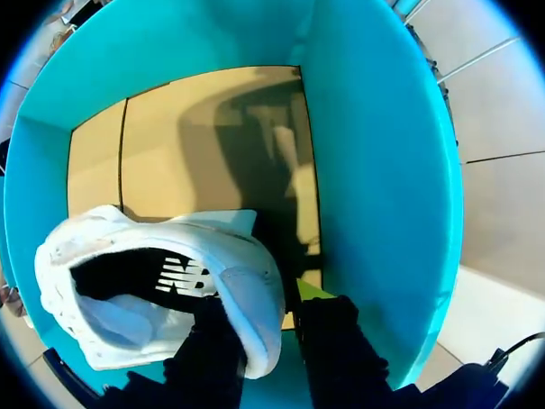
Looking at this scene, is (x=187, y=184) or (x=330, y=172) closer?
(x=330, y=172)

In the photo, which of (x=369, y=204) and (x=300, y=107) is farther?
(x=300, y=107)

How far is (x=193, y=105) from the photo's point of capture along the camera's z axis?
16.5 centimetres

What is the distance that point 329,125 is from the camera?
0.400 ft

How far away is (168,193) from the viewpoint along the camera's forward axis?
0.544ft

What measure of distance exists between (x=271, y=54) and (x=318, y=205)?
15.8cm

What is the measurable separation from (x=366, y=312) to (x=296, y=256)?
0.09m

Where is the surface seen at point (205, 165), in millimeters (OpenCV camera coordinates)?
(-62, -36, 167)

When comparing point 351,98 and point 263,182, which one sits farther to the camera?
point 263,182

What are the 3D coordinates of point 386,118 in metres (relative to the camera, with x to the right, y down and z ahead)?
(0.044, -0.034, 0.060)

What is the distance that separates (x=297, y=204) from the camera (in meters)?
0.17

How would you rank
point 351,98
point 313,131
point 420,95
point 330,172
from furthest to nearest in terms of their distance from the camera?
point 313,131
point 330,172
point 351,98
point 420,95

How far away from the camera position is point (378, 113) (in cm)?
6.3

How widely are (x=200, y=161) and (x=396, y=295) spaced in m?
0.18

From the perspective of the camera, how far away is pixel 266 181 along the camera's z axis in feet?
0.55

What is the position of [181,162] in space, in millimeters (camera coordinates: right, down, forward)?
(-88, -40, 166)

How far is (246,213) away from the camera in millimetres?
155

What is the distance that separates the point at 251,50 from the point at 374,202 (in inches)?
6.79

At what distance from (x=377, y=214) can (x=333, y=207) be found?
5.9 cm

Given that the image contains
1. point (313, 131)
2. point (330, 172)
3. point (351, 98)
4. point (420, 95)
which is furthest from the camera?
point (313, 131)

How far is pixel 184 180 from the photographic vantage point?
166 millimetres

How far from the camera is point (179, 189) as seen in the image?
16.6 cm

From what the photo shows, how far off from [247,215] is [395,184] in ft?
0.37
